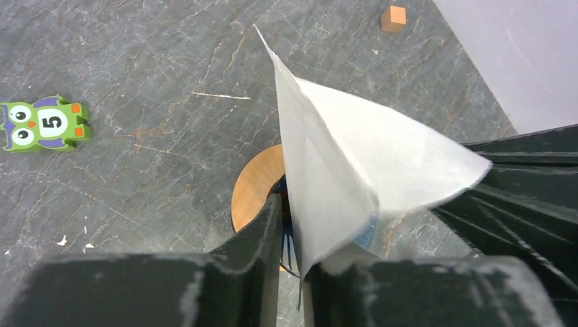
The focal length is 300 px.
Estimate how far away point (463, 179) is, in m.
0.092
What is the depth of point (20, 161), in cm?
29.9
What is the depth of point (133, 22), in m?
0.342
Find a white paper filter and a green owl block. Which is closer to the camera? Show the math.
White paper filter: pixel (372, 163), depth ≈ 9.0 cm
Green owl block: pixel (45, 122), depth ≈ 29.3 cm
Compare the depths: 9.0 < 29.3
Closer: white paper filter
